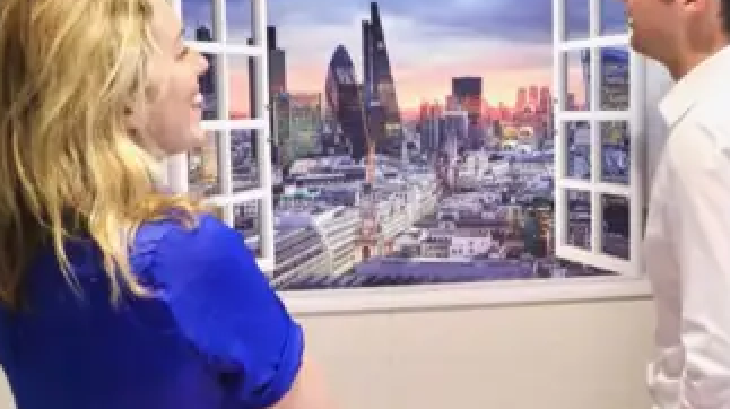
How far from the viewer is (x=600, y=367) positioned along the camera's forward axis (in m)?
2.18

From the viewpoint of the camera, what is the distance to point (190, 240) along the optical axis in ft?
4.04

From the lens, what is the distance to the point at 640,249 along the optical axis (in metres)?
2.17

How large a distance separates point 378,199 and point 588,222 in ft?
1.28

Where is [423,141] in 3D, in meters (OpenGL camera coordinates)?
(0.10, 0.11, -2.09)

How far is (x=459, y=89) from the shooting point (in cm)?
210

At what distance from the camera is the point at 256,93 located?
6.72 feet

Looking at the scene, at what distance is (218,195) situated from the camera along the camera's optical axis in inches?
80.3

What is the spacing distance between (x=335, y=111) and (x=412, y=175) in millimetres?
175

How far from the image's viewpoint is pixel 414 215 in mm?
2111

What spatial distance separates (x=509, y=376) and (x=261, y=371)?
3.20ft

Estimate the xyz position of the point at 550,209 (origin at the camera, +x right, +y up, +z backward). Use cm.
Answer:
(33, -1, -216)

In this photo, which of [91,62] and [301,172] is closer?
[91,62]

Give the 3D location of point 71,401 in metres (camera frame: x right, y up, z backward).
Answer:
(-0.32, -0.21, -1.29)

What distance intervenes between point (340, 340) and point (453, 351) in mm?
206

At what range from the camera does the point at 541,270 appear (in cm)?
216

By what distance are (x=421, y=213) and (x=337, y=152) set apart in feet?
0.60

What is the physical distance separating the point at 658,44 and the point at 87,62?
88 cm

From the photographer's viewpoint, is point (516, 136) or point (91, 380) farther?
point (516, 136)

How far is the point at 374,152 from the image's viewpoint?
2084 mm

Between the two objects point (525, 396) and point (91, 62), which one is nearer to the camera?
point (91, 62)
